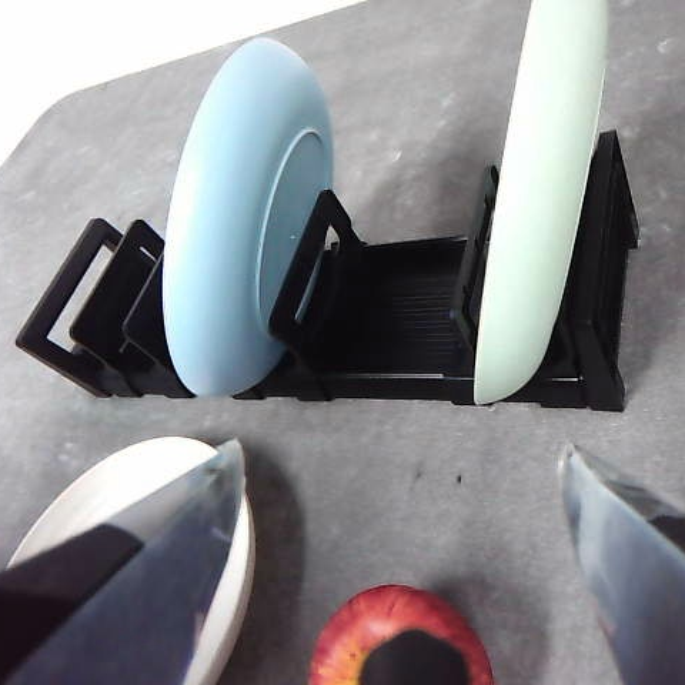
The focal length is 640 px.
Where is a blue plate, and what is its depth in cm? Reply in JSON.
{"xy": [254, 170], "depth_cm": 29.1}
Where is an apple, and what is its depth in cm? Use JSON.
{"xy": [394, 634], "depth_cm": 24.7}
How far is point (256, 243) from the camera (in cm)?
30.4
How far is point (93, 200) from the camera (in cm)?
71.0
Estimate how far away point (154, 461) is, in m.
0.41
